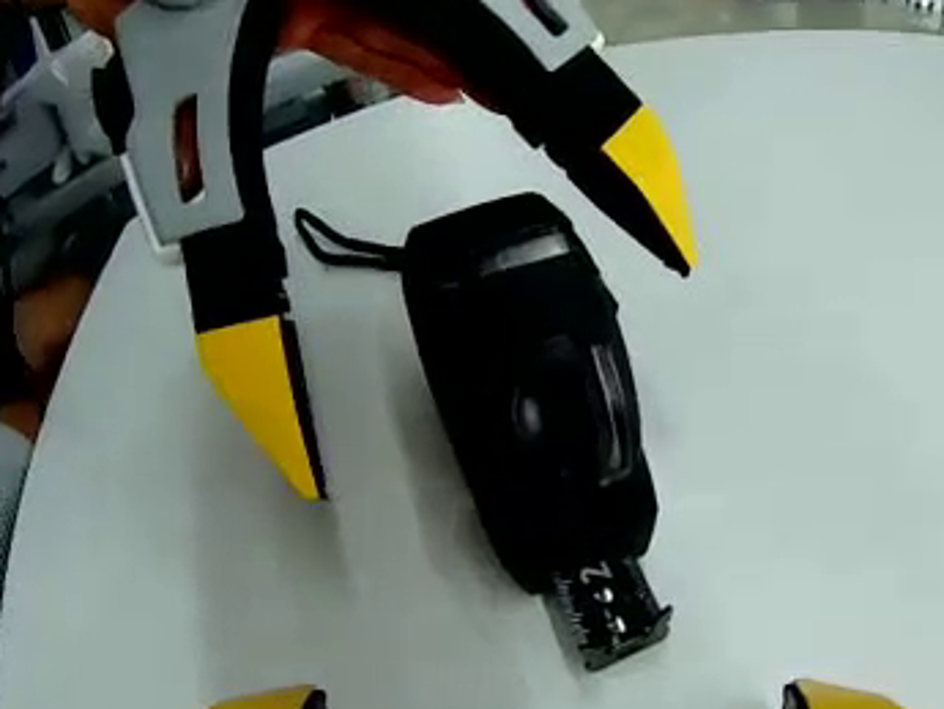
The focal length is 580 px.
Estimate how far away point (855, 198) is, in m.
0.267
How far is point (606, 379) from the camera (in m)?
0.120
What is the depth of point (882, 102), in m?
0.352
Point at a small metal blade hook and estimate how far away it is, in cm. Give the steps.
Location: (606, 614)
Edge pixels: (587, 566), (631, 655)
Size in the image = √((631 − 587)² + (655 − 566)²) = 99 px
Real size ≈ 2.6 cm
Distance = focal length × real size / size in the image = 580 × 2.6 / 99 = 15.2 cm
